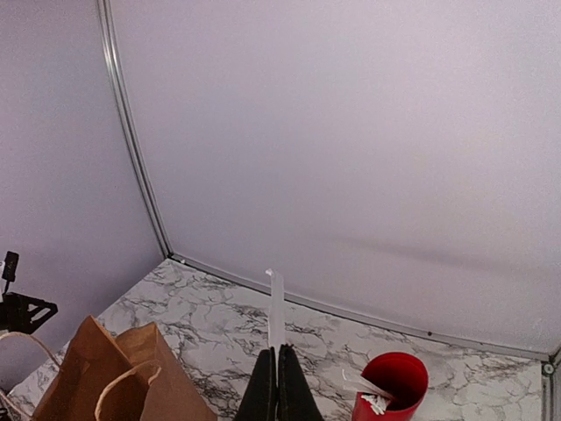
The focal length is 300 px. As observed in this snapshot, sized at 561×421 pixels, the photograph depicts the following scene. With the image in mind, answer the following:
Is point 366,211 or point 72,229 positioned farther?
point 72,229

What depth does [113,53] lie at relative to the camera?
703mm

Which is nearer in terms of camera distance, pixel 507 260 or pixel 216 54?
pixel 507 260

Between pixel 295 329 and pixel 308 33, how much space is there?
611 millimetres

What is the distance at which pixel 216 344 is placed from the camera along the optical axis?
64.5 cm

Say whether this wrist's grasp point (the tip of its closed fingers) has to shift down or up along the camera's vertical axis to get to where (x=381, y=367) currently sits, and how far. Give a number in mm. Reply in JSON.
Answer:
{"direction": "down", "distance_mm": 202}

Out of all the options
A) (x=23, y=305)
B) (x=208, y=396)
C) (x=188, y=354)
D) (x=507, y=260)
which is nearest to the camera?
(x=23, y=305)

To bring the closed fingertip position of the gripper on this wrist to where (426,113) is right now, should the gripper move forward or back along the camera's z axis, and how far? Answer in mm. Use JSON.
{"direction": "forward", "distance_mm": 321}

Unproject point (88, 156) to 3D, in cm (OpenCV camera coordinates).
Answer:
(-51.4, -14.3, 72.8)

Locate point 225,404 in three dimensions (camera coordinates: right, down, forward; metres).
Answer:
(-0.093, 0.386, 0.504)

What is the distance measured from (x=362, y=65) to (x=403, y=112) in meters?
0.10

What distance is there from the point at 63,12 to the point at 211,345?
0.94 metres

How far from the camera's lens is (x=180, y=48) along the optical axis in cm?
59.7

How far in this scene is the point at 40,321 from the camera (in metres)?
0.39

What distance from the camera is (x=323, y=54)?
18.00 inches

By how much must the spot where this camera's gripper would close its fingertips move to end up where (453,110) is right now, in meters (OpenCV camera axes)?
(0.274, -0.199, 0.295)

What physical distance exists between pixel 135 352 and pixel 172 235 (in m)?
0.66

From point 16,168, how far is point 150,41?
46.0cm

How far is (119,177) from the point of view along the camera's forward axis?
2.716 ft

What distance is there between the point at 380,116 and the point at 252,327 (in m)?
0.54

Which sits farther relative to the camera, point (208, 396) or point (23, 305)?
point (208, 396)

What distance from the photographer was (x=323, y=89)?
0.49m

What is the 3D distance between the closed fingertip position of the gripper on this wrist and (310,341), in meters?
0.59

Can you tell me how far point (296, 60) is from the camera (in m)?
0.49

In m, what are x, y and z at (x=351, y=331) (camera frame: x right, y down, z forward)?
(0.176, 0.280, 0.630)

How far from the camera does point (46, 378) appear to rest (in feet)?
1.76

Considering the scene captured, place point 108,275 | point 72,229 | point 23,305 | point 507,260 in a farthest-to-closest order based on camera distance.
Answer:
1. point 108,275
2. point 72,229
3. point 507,260
4. point 23,305
